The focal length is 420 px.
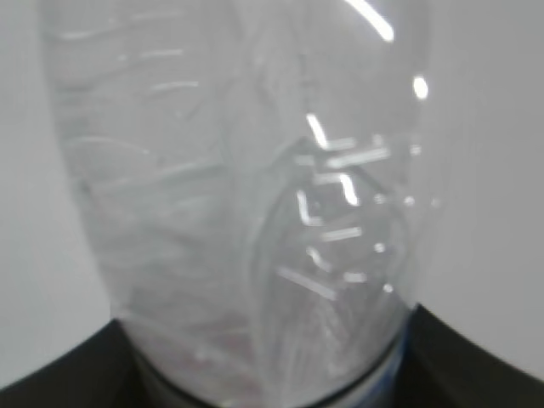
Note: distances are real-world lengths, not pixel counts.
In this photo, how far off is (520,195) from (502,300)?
64mm

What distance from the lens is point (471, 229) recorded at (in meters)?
0.258

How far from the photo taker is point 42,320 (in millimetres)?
226

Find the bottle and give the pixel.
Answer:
[246,212]

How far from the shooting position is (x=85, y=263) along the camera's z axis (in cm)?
23.4

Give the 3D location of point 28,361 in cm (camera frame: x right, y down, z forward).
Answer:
(-13.1, 9.2, 22.4)

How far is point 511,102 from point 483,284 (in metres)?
0.116

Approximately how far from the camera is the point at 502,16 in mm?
275

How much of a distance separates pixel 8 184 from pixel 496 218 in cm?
28.4

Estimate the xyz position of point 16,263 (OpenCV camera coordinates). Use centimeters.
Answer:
(-13.8, 4.0, 22.6)

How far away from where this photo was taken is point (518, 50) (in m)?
0.273

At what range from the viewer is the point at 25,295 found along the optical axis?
0.226 metres

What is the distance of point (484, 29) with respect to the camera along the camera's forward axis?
27.8 cm

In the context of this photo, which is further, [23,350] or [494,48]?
[494,48]

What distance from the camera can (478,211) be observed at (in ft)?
0.850
